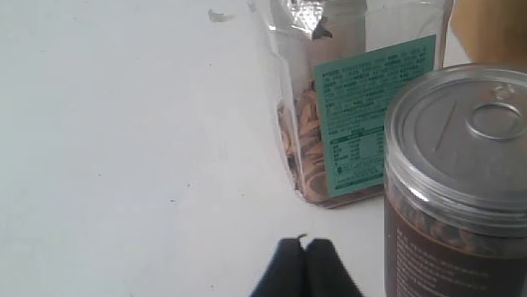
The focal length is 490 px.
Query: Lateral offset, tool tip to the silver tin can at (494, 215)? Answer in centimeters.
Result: right by 5.9
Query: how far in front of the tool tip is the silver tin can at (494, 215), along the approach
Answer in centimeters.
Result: 3.5
